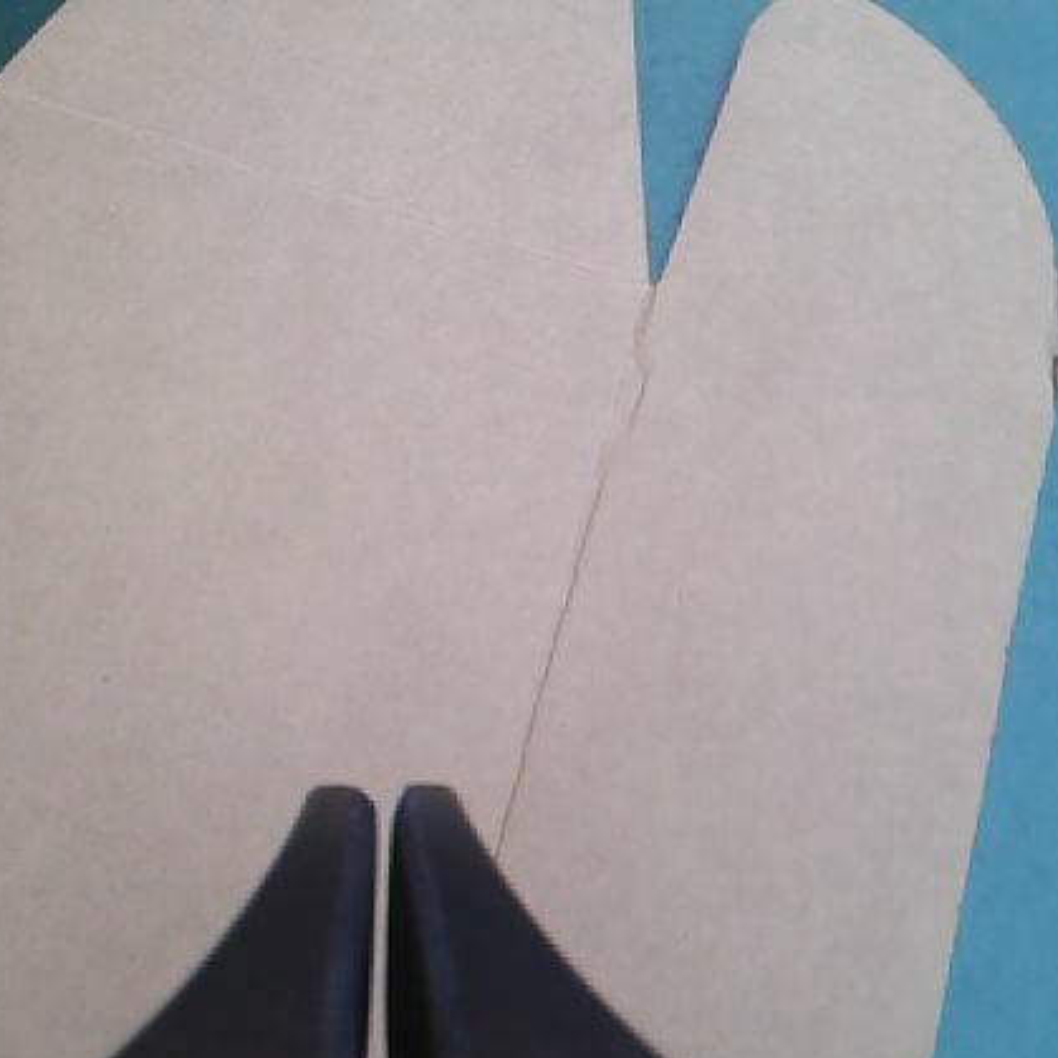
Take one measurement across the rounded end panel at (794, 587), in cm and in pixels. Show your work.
Real size ≈ 9.7 cm
Edges: (591, 549), (1010, 628)
Size in pixels = √((1010 - 591)² + (628 - 549)²) = 426 px
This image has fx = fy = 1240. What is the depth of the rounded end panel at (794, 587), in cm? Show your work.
Depth = focal length × real size / size in pixels = 1240 × 9.7 / 426 = 28.2 cm
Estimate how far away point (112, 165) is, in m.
0.330
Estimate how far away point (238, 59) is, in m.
0.337
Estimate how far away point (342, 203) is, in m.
0.325
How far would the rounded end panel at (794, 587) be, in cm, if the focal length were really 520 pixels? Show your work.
Depth = focal length × real size / size in pixels = 520 × 9.7 / 426 = 11.8 cm
